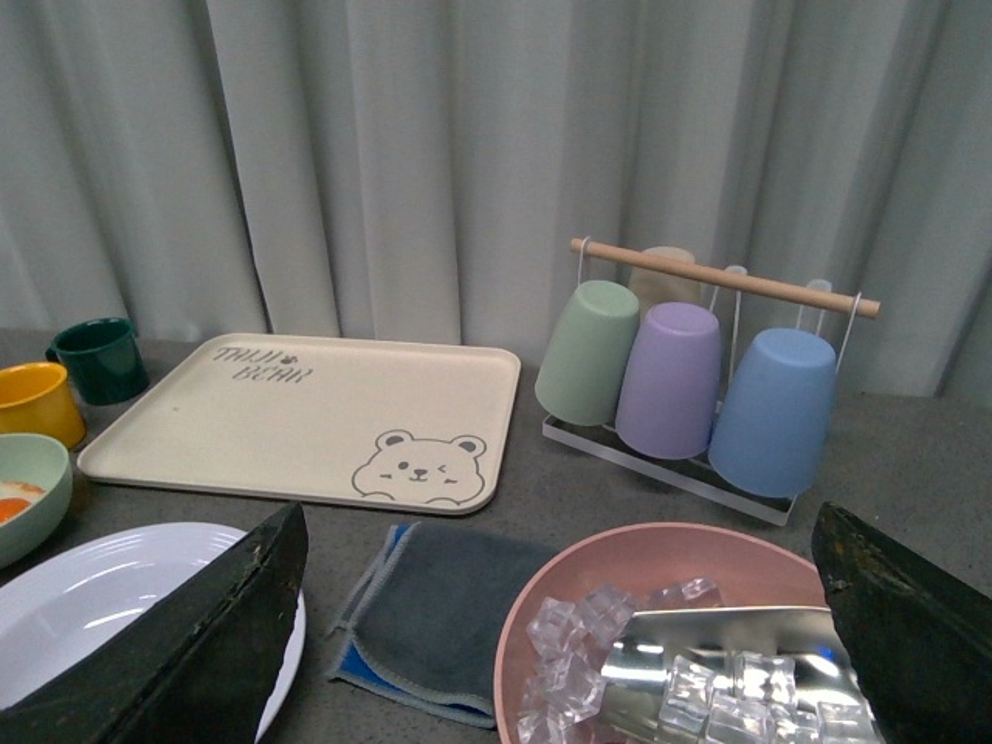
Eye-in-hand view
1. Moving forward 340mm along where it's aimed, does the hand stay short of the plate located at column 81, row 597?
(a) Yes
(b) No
b
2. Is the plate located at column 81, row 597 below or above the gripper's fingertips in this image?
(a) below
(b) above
a
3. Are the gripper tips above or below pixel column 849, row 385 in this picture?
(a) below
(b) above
a
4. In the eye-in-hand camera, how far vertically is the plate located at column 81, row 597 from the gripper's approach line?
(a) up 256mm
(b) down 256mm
b
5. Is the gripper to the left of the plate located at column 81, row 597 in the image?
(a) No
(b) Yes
a
